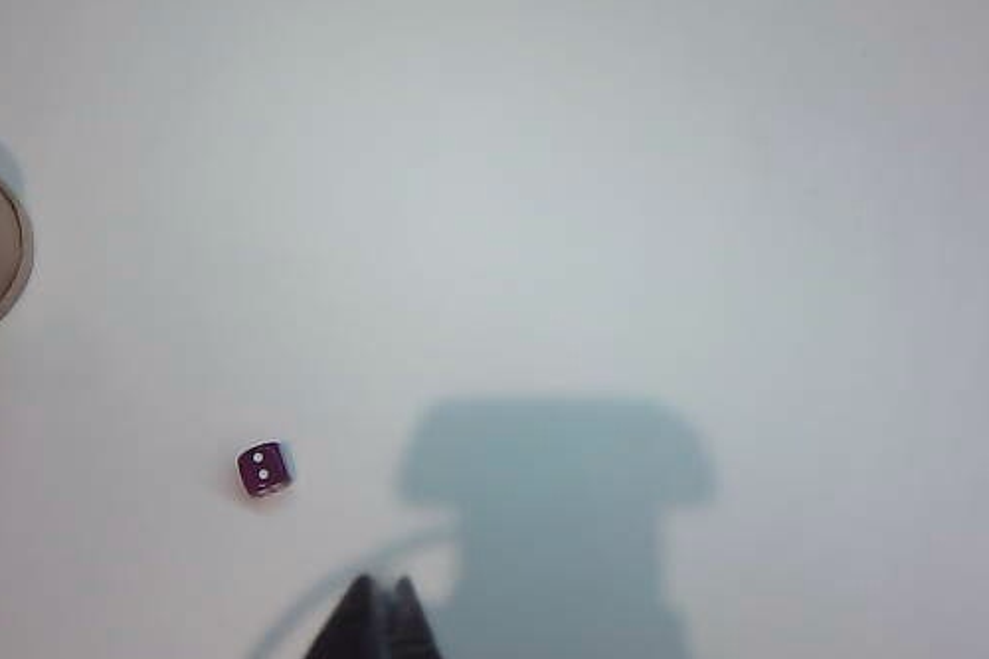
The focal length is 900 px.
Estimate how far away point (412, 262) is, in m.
0.292
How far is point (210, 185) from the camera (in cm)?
30.1
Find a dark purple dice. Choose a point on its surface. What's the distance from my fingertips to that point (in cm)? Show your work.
Where the fingertips would meet: at (382, 579), depth ≈ 9.6 cm
Dark purple dice: at (264, 468), depth ≈ 25.4 cm
Ahead = object depth − fingertip depth = 25.4 − 9.6 = 15.8 cm
Right of the fingertips ≈ -4.8 cm
Down from the fingertips ≈ 3.0 cm
Distance = √(ahead² + right² + down²) = √(15.8² + (-4.8)² + 3.0²) = 16.8 cm
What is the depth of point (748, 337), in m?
0.284
